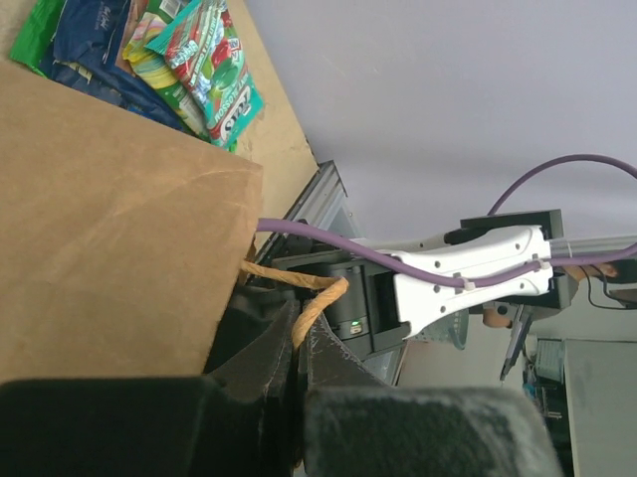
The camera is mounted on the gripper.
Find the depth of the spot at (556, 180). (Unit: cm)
73.3

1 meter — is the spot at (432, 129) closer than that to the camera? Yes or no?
yes

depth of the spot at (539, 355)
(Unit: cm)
292.5

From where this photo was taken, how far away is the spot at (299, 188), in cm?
78.3

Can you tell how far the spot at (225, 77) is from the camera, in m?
0.475

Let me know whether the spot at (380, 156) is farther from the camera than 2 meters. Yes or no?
no

